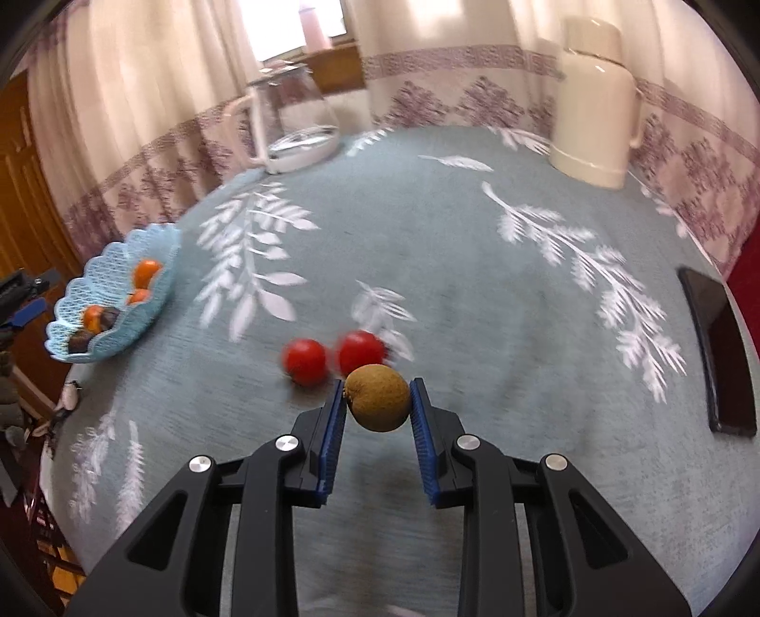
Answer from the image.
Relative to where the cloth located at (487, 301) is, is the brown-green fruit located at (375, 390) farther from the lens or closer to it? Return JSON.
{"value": "closer"}
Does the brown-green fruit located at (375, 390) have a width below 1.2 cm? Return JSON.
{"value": false}
